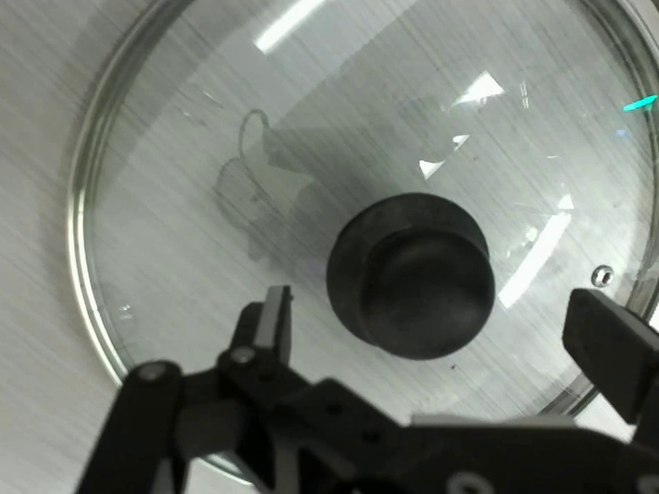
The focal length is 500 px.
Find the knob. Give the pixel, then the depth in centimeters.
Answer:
(429, 296), 16.4 centimeters

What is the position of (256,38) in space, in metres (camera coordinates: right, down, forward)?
(-0.028, -0.079, 0.192)

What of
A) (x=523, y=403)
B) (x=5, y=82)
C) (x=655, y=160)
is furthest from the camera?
(x=523, y=403)

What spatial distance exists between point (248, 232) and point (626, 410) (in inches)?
5.79

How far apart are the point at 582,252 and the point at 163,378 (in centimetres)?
19.8

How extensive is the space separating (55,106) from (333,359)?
15.5 centimetres

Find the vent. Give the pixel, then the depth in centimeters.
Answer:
[603,276], 23.6 centimeters

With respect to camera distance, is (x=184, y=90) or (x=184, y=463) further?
(x=184, y=90)

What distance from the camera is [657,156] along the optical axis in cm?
22.1

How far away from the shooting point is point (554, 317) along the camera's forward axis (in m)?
0.240

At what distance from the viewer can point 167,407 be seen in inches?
3.89

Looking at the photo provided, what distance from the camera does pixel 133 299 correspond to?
0.216 m

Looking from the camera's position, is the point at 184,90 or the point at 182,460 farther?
the point at 184,90

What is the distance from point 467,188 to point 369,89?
0.196ft

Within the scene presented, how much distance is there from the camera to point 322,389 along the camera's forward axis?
9.8cm

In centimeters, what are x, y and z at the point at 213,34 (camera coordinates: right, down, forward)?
(-4.4, -8.0, 19.0)

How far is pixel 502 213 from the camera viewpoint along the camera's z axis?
22.2cm

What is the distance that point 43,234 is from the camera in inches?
8.02

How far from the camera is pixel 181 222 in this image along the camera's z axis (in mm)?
209
